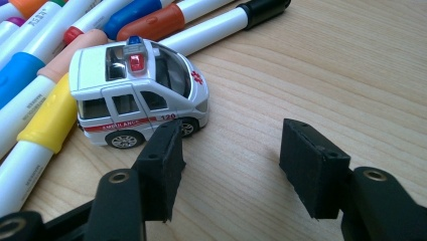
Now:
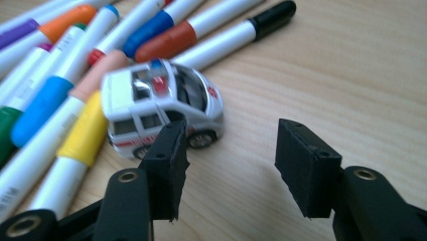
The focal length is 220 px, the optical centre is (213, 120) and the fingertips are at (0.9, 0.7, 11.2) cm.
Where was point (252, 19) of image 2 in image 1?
[245, 5]
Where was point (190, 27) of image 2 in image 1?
[179, 10]
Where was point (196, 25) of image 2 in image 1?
[186, 9]
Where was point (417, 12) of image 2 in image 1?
[412, 10]
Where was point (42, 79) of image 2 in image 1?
[8, 55]
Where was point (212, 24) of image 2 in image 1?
[202, 9]
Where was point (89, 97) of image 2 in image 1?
[60, 77]
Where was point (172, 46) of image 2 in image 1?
[157, 29]
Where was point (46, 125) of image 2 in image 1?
[8, 105]
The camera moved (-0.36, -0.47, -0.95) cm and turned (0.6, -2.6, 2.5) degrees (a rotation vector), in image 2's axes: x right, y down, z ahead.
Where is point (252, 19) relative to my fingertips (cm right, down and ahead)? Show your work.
Match in image 1: (245, 5)
Lens distortion: small
Without the rotation = (245, 5) rotated by (-0.6, 2.6, -2.5) degrees = (250, 6)
Shift in y = 6 − 19 = -13 px
Pixels from centre = 6 − 120 = -114 px
Depth = (focal length × move down − pixels from centre × move ahead) / shift = (220 × (-0.47) − (-114) × (-0.95)) / (-13) = (-103.4 − 108.3) / (-13) = -211.7 / (-13) = 16.3 cm
Right of the camera = (x − centre x) × depth / focal length = (252 − 213) × 16.3 / 220 = 2.9 cm
Down from the camera = (y − centre y) × depth / focal length = (19 − 120) × 16.3 / 220 = -7.5 cm
Offset = (right, down, depth) − fingertips = (2.9, -7.5, 16.3) − (0.9, 0.7, 11.2) = (2.0, -8.2, 5.1) cm
Would the fingertips close on that exact spot? no
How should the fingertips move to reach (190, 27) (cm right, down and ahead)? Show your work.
Match in image 1: (179, 10)
Lens distortion: small
Without the rotation = (179, 10) rotated by (-0.6, 2.6, -2.5) degrees = (185, 15)
Shift in y = 15 − 27 = -12 px
Pixels from centre = 15 − 120 = -105 px
Depth = (focal length × move down − pixels from centre × move ahead) / shift = (220 × (-0.47) − (-105) × (-0.95)) / (-12) = (-103.4 − 99.75) / (-12) = -203.15 / (-12) = 16.9 cm
Right of the camera = (x − centre x) × depth / focal length = (190 − 213) × 16.9 / 220 = -1.8 cm
Down from the camera = (y − centre y) × depth / focal length = (27 − 120) × 16.9 / 220 = -7.1 cm
Offset = (right, down, depth) − fingertips = (-1.8, -7.1, 16.9) − (0.9, 0.7, 11.2) = (-2.7, -7.8, 5.7) cm
Would the fingertips close on that exact spot? no
